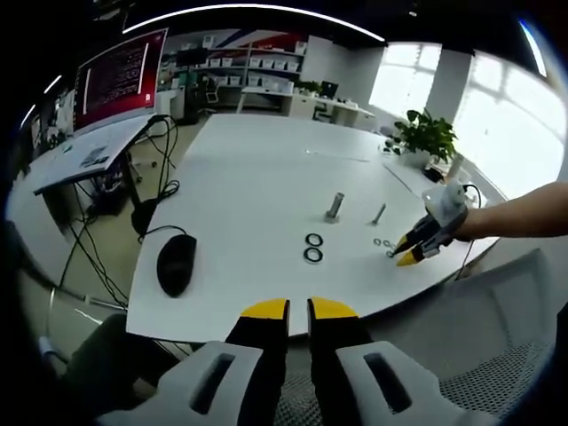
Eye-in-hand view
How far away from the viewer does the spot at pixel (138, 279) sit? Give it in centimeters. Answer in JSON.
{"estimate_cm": 22.1}
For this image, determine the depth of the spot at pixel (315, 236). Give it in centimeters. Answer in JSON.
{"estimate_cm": 37.2}
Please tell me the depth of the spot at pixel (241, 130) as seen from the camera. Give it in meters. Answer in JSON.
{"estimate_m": 0.784}
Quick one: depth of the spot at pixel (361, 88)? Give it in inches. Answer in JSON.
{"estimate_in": 158.3}
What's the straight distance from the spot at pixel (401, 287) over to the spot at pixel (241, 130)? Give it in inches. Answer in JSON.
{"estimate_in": 33.5}
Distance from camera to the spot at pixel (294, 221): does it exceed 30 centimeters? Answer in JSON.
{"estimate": true}
